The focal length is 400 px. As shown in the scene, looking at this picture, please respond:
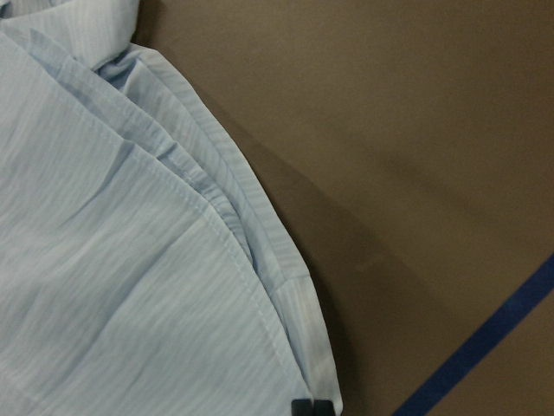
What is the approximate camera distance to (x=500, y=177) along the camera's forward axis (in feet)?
0.566

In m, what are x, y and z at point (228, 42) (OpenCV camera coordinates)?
(-0.026, -0.085, 0.208)

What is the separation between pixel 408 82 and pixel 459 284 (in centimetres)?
9.4

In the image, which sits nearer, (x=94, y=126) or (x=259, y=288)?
(x=259, y=288)

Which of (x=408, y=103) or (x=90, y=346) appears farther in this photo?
(x=90, y=346)

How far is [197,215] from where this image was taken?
210 millimetres

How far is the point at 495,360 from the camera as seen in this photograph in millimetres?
173

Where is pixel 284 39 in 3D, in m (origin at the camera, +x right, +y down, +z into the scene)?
(0.003, -0.083, 0.199)

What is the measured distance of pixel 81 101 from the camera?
224 millimetres

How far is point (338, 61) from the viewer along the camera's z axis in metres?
0.192

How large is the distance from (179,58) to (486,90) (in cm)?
15.3

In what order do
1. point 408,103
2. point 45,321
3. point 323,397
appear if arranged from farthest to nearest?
1. point 45,321
2. point 408,103
3. point 323,397

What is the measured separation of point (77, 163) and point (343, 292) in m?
0.164

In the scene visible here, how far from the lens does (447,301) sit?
0.586 ft

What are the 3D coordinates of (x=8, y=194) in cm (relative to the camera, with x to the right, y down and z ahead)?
(-16.4, -0.7, 24.3)

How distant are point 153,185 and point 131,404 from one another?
0.120 m

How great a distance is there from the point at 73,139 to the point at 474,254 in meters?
0.219

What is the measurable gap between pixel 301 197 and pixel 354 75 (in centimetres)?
6.3

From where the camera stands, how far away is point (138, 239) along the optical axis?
0.219 metres

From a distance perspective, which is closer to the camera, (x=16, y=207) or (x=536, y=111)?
(x=536, y=111)

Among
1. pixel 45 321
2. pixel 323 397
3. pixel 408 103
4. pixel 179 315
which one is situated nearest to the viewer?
pixel 323 397

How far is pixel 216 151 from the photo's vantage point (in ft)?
0.686

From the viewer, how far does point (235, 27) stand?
207 mm
